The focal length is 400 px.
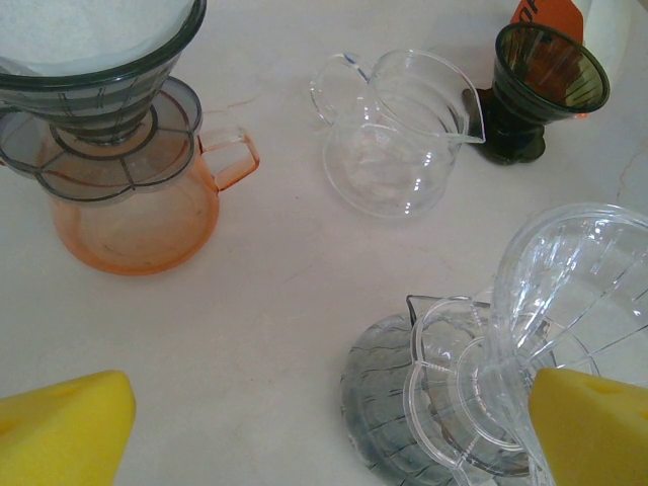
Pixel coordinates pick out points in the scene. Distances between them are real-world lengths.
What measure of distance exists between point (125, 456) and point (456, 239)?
27.5cm

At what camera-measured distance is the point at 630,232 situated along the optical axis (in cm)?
14.2

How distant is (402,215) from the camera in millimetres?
329

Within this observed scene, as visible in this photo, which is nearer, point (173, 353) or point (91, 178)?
point (91, 178)

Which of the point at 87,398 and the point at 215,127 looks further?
the point at 215,127

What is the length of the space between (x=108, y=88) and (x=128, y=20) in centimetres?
3.2

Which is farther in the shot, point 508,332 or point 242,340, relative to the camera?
point 242,340

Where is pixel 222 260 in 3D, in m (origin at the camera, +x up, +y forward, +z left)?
(-0.013, 0.279, 0.072)

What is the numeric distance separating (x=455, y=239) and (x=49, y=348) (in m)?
0.30

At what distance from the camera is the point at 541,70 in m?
0.37

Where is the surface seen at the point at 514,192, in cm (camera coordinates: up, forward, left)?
(4.6, 37.0, -17.8)

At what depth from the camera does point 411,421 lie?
16.7 centimetres

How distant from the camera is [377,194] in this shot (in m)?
0.33

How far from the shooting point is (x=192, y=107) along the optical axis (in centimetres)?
22.2

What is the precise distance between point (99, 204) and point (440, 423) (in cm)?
18.5

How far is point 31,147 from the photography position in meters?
0.19

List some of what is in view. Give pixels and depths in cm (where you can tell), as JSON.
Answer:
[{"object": "clear dripper", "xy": [582, 289]}, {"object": "smoky carafe", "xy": [400, 410]}, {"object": "orange carafe", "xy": [137, 223], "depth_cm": 27.6}, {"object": "grey dripper", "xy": [96, 71], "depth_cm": 12.8}, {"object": "clear pitcher", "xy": [390, 142]}]

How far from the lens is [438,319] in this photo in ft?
0.63
